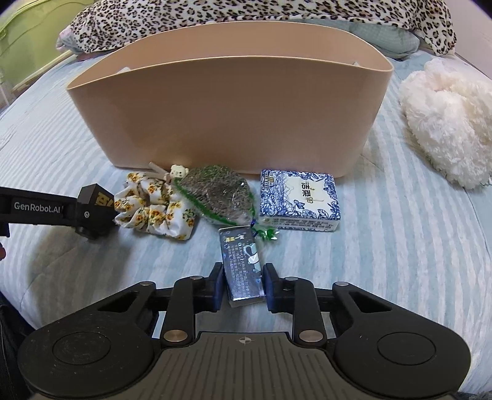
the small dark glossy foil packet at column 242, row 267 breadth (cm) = 2.0
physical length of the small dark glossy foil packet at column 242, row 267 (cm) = 4.7
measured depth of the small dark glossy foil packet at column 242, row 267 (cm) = 12.6
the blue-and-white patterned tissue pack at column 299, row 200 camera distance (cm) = 17.1
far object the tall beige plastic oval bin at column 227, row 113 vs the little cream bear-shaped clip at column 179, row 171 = little cream bear-shaped clip
